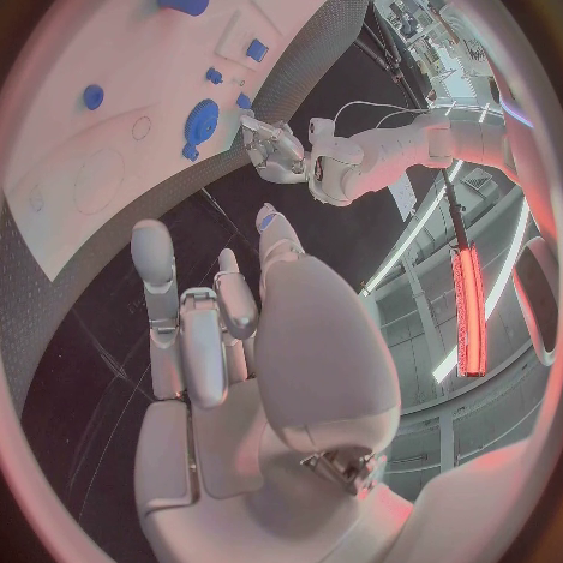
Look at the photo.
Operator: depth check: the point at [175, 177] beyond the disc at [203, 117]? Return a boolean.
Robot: true
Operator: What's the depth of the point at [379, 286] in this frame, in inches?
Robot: 106 inches
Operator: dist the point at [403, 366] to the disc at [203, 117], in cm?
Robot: 319 centimetres
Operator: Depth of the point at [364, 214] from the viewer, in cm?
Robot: 100 centimetres
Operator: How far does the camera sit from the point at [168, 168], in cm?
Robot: 19 centimetres
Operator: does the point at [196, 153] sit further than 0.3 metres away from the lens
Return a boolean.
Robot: false
